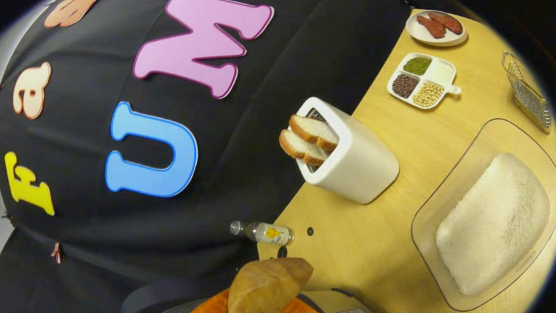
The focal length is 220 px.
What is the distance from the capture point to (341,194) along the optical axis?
0.394 metres

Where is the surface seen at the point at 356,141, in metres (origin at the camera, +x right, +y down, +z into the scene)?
(0.125, -0.030, 0.327)

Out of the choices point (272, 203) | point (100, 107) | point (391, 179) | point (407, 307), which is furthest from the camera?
point (272, 203)

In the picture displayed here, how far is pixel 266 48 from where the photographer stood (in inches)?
19.98

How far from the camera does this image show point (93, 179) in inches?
19.82

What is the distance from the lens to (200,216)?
28.04 inches

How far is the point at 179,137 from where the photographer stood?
1.783ft

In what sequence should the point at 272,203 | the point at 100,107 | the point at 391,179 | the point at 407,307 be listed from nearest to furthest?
the point at 407,307
the point at 391,179
the point at 100,107
the point at 272,203

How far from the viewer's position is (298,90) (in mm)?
580

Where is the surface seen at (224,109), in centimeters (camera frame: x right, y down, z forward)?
(-13.8, -14.6, 55.1)

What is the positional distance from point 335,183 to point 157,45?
0.561 metres

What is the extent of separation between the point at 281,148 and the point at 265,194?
188 mm

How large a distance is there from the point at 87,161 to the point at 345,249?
79.1cm

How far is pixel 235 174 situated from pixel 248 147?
0.107m

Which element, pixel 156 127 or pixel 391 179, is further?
pixel 156 127

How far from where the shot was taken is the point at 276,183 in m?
0.695

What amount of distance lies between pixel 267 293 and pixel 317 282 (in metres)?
0.482

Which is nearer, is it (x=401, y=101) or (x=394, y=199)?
(x=394, y=199)

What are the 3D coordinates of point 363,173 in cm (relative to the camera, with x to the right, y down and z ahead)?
(14.8, 2.7, 34.8)

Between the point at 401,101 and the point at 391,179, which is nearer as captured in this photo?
the point at 391,179

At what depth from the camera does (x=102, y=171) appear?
505 mm

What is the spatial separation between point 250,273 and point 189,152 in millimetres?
545

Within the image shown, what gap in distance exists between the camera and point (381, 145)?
0.395m
